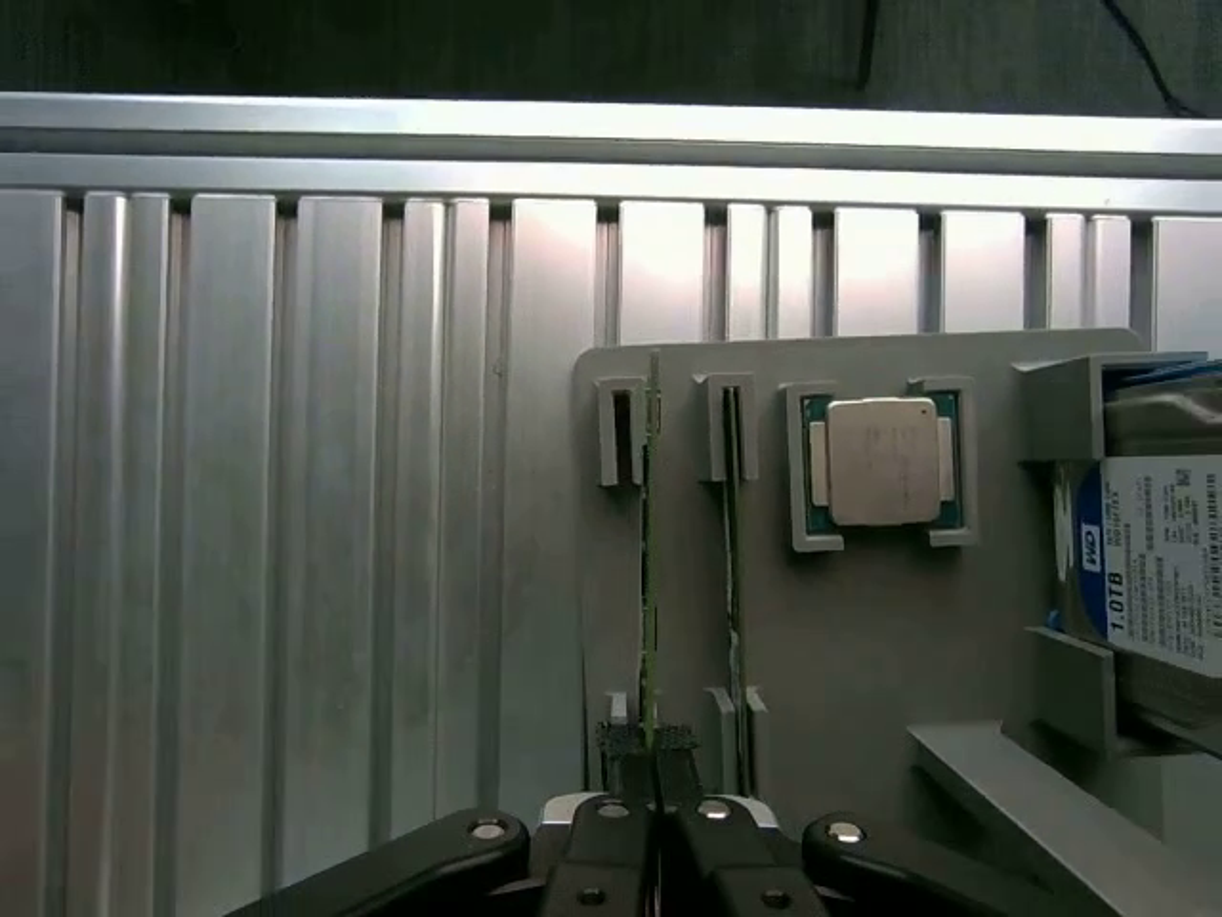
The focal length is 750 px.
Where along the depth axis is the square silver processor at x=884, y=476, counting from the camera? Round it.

Around 26 centimeters.

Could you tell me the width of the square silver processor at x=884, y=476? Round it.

Best guess: 4 centimeters.

